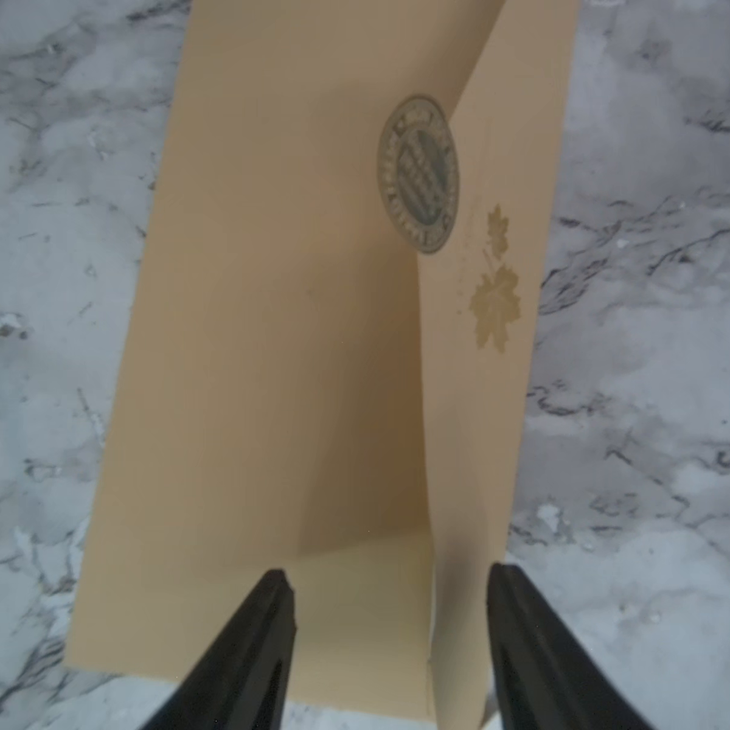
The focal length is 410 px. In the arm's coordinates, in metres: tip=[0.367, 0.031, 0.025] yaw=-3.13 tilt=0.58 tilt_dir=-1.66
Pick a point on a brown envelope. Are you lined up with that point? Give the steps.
Brown envelope: pixel (275, 354)
Where the gripper would land: (383, 595)
Gap right in the picture ≈ -0.026 m
Gap up in the picture ≈ 0.052 m
Picture right, in the arm's axes = (cos(yaw), sin(yaw)) = (cos(-3.13), sin(-3.13)) = (-1.000, -0.012)
Picture up, in the arm's axes = (-sin(yaw), cos(yaw)) = (0.012, -1.000)
Move = gap right × picture right + gap up × picture up = -0.026 × (-1.000, -0.012) + 0.052 × (0.012, -1.000) = (0.027, -0.052) m
Goal = tip + move = (0.367, 0.031) + (0.027, -0.052) = (0.394, -0.021) m
Distance to move = √(0.027² + (-0.052)²) = 0.059 m
Lined up (within 0.02 m)? 0.059 ≥ 0.02, so no
